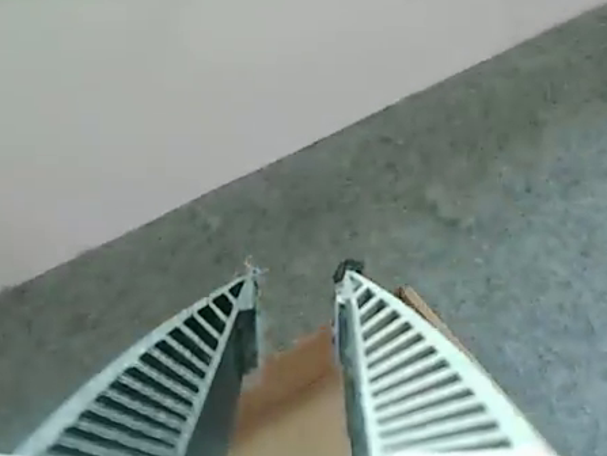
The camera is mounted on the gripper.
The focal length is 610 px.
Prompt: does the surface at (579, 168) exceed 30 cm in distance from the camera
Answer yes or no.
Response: yes

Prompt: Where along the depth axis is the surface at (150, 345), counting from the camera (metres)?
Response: 0.110 m

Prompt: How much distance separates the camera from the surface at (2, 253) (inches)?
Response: 17.3 in

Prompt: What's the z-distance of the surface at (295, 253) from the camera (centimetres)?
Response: 43.8 cm

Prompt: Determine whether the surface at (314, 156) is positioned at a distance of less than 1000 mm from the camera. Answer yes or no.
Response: yes

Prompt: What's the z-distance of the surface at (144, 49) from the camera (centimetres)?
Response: 39.3 cm

